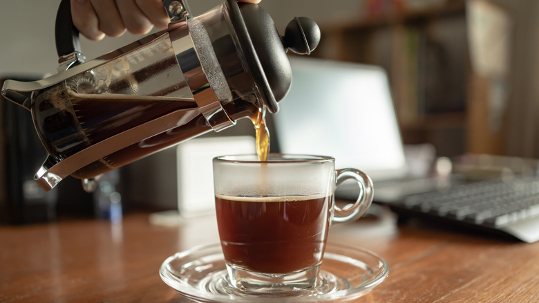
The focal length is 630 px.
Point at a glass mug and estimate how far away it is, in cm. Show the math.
Pixel: (279, 216)
Edge pixels: (227, 269), (334, 161)
Apparent size = √((334 - 227)² + (269 - 161)²) = 152 px
True size ≈ 10.1 cm
Distance from the camera = focal length · true size / apparent size = 630 · 10.1 / 152 = 41.9 cm
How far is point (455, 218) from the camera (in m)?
0.566
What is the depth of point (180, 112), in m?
0.399
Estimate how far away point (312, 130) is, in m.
0.795
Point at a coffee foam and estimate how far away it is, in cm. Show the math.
Pixel: (273, 198)
Edge pixels: (216, 197), (328, 196)
Apparent size = √((328 - 216)² + (197 - 196)²) = 112 px
True size ≈ 7.4 cm
Distance from the camera = focal length · true size / apparent size = 630 · 7.4 / 112 = 41.6 cm
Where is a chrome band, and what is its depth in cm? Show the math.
Pixel: (201, 77)
Edge pixels: (179, 26), (224, 127)
Apparent size = √((224 - 179)² + (127 - 26)²) = 111 px
True size ≈ 6.9 cm
Distance from the camera = focal length · true size / apparent size = 630 · 6.9 / 111 = 39.2 cm
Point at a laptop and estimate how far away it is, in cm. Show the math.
Pixel: (347, 124)
Edge pixels: (290, 58), (413, 191)
Apparent size = √((413 - 290)² + (191 - 58)²) = 181 px
True size ≈ 24.5 cm
Distance from the camera = focal length · true size / apparent size = 630 · 24.5 / 181 = 85.3 cm
